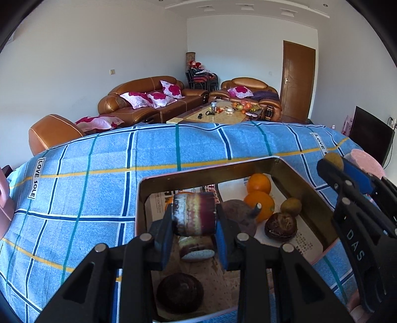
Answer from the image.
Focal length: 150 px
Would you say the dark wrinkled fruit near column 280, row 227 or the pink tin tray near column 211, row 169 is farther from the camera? the pink tin tray
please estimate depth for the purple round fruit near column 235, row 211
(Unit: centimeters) about 13.0 cm
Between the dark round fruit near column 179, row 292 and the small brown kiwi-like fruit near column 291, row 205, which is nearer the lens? the dark round fruit
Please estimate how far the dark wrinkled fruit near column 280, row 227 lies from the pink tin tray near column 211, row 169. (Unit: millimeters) about 108 mm
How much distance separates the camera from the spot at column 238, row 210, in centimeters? about 13.0 cm
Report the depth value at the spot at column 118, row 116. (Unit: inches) about 64.4 in
